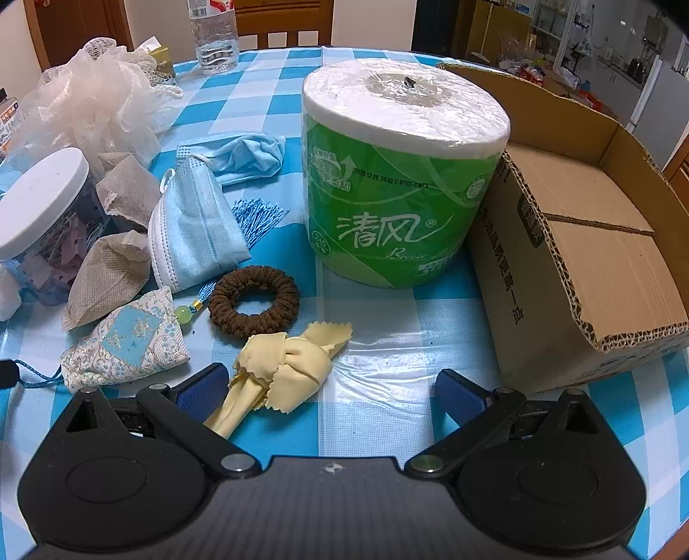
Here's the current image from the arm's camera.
From the viewpoint of this photo, the spot at column 573, row 269 is 177 mm away.
The image puts the spot at column 425, row 427 at a depth of 138 mm.
The range offset of the spot at column 461, row 54 beyond the spot at column 434, row 147 is 2482 mm.
The range offset of the spot at column 523, row 164 beyond the spot at column 354, row 260 is 75 mm.
The spot at column 227, row 360 sits 154 mm from the camera.
A string stretched from the spot at column 434, row 147 to the spot at column 354, row 260 would measure 77 mm.
